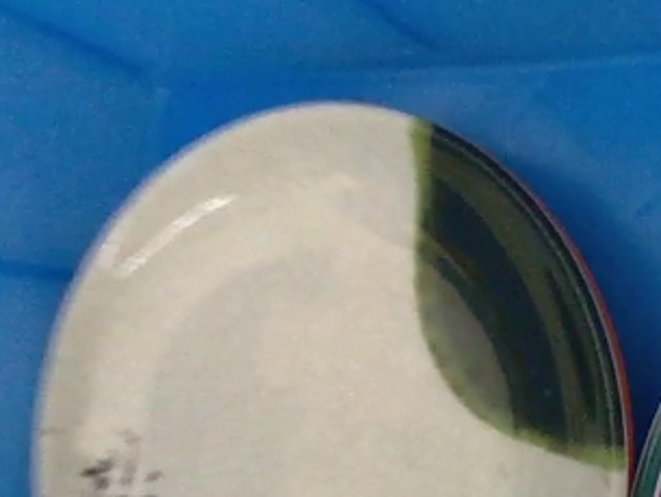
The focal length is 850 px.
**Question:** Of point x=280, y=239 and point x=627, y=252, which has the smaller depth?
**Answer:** Point x=627, y=252

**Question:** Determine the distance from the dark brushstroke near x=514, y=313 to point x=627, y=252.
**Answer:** 29 millimetres

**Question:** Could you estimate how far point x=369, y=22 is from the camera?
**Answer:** 179 millimetres

